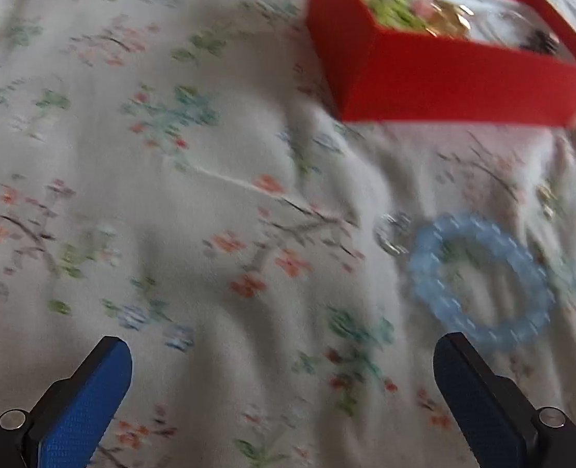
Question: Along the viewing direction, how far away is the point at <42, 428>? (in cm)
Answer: 6.0 cm

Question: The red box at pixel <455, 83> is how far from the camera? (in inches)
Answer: 6.3 in

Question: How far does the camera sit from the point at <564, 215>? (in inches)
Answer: 6.9 in

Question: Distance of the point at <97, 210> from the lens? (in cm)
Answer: 13.7 cm

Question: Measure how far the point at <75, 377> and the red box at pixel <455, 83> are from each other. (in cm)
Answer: 19.0 cm

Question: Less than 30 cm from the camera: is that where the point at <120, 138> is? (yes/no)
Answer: yes

